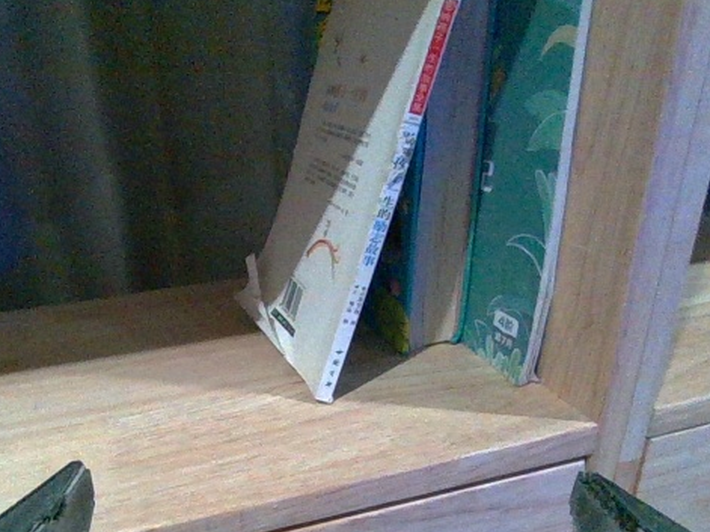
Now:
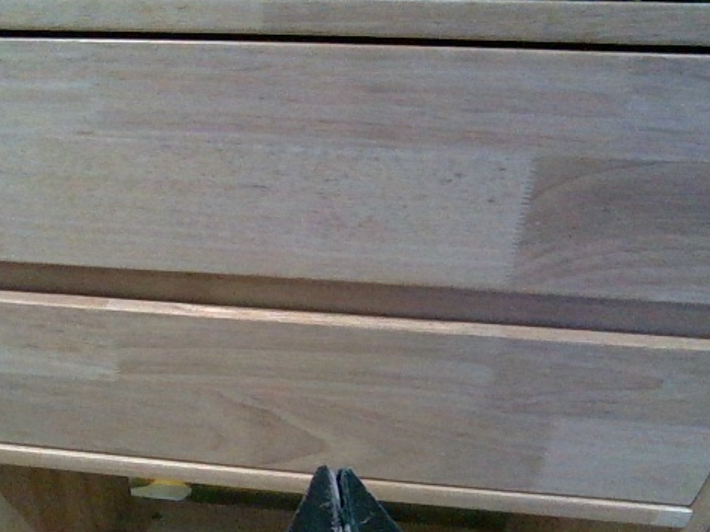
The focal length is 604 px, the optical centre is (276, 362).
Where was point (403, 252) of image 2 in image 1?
out of view
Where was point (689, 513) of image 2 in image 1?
out of view
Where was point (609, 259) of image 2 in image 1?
out of view
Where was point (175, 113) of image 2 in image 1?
out of view
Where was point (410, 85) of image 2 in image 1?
out of view
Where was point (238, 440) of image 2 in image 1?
out of view
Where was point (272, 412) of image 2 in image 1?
out of view
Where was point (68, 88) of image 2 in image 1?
out of view
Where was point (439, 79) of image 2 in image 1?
out of view
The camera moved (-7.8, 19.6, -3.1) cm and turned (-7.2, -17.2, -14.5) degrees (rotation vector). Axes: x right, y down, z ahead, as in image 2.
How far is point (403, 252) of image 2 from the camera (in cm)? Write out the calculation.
Match in image 1: out of view, so can't triangulate
Depth ≈ 34.4 cm
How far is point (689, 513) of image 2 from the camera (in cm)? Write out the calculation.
Match in image 1: out of view, so can't triangulate
Depth ≈ 42.2 cm
